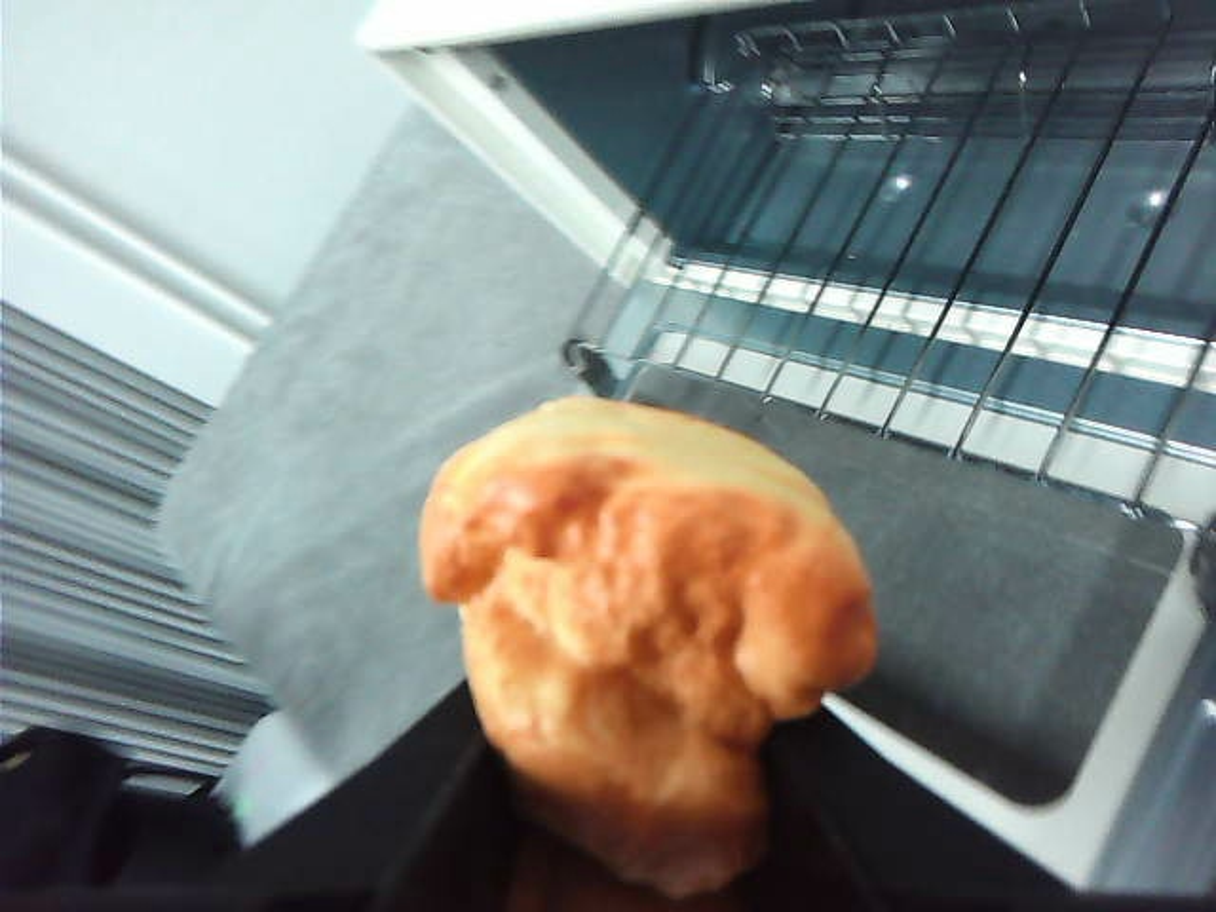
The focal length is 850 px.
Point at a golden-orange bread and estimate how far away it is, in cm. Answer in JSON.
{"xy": [660, 588], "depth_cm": 7.9}
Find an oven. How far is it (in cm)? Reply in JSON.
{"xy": [1023, 369], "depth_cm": 29.9}
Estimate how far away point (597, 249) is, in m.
0.39
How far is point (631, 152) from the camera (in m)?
0.36
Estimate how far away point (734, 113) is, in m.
0.39
